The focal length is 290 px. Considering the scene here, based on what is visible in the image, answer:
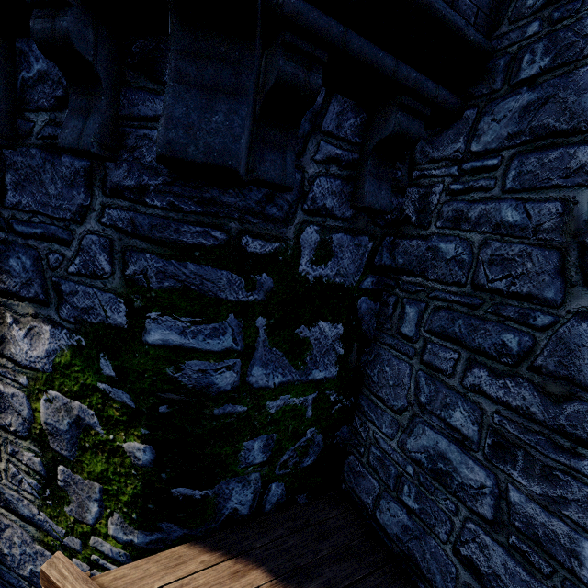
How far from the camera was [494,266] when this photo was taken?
86.6 inches

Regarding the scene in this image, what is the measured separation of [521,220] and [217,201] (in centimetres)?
217

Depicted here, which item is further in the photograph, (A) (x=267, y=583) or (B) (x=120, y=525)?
(B) (x=120, y=525)

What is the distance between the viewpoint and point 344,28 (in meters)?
1.83

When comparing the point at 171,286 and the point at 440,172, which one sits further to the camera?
the point at 440,172

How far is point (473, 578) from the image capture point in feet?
7.31

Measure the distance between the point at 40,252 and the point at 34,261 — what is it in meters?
0.12

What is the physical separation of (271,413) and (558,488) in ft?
6.99

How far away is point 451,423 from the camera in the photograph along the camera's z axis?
2.43 meters

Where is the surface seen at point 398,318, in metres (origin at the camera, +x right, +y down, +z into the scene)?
(1.05, 0.25, 2.96)

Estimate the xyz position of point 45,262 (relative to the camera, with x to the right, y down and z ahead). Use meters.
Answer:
(-2.17, -0.28, 2.57)

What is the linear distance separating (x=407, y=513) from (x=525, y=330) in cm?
203

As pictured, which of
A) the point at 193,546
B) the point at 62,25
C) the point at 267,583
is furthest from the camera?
the point at 193,546

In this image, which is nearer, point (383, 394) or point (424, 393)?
point (424, 393)

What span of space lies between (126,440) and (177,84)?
2.78 metres

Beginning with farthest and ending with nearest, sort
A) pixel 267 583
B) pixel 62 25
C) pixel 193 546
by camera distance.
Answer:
pixel 193 546
pixel 267 583
pixel 62 25

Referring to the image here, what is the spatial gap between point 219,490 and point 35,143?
11.2ft

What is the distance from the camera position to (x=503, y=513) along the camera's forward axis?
2072mm

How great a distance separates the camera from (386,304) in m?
3.11

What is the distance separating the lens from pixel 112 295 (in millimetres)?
2404

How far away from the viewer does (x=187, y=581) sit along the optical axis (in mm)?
2377

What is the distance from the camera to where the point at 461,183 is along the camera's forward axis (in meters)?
2.45

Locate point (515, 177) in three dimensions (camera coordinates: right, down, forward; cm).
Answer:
(159, -83, 210)
